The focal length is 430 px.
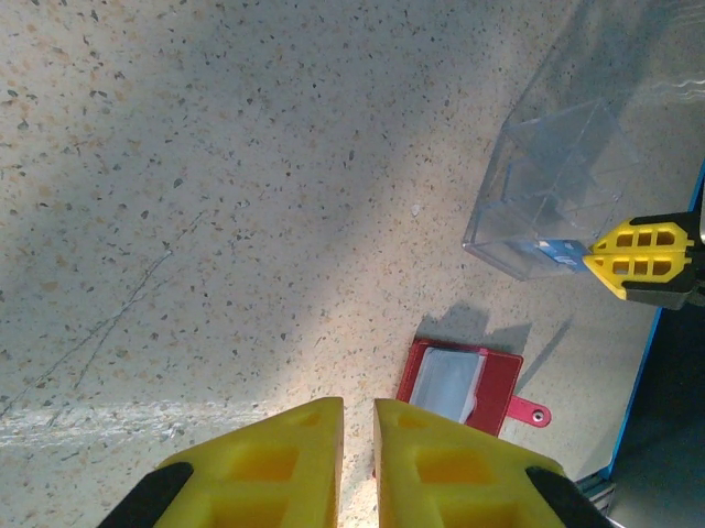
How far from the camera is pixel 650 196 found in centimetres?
56.2

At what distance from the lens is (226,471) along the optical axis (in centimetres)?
6.4

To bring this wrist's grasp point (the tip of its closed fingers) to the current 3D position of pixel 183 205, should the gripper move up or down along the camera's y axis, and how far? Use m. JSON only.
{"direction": "up", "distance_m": 0.059}

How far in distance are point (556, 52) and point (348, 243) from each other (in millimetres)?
253

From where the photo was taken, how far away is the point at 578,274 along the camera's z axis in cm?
46.8

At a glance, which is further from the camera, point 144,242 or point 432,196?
point 432,196

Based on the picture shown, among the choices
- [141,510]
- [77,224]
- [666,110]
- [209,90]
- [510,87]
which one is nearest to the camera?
[141,510]

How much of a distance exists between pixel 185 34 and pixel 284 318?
139mm

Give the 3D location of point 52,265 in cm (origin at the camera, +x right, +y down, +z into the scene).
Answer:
(-11.2, 0.1, 15.8)

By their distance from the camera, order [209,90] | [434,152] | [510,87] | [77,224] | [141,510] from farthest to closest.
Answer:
[510,87]
[434,152]
[209,90]
[77,224]
[141,510]

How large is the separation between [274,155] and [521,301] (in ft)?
0.94

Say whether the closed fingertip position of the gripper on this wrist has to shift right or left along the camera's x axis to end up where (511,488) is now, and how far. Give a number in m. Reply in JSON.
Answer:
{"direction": "right", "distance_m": 0.020}

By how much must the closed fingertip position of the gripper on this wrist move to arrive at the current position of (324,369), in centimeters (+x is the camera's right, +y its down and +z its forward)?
(-1.8, 2.9, 16.3)

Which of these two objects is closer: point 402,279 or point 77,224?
point 77,224

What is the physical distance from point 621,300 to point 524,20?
16.80 inches

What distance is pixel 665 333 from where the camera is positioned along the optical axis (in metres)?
0.74

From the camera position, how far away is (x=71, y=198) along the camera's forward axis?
6.19 inches

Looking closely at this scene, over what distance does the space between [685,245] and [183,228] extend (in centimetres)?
28.4

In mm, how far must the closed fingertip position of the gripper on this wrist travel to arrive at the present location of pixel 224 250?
130

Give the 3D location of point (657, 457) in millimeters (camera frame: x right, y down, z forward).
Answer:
(522, 332, 727)

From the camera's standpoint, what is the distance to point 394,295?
0.28m

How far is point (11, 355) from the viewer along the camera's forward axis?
0.511 feet

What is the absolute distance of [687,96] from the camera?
57.5 centimetres

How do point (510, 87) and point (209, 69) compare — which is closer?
point (209, 69)

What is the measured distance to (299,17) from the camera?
0.20 meters

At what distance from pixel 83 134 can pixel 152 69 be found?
0.04 metres

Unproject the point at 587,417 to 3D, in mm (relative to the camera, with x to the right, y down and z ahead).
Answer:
(328, 215, 592)
